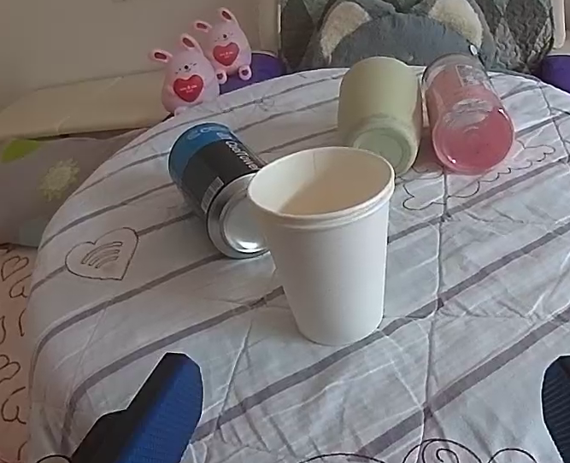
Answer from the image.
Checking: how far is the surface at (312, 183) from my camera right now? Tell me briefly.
Close to 10.8 inches.
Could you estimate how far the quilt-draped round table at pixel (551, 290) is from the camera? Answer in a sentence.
The camera is 11.2 inches from the quilt-draped round table at pixel (551, 290).
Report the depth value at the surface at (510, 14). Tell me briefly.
Somewhere near 41.9 inches.
